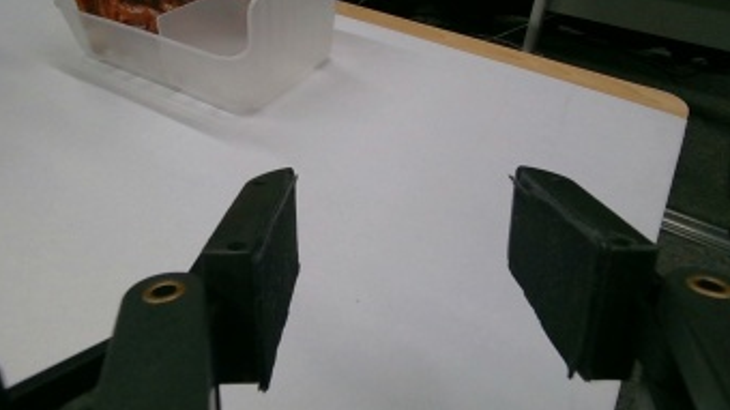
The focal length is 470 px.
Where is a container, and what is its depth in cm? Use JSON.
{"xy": [263, 13], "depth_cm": 32.1}
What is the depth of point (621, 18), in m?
1.522
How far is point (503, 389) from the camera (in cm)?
20.8
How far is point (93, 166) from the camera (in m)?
0.318
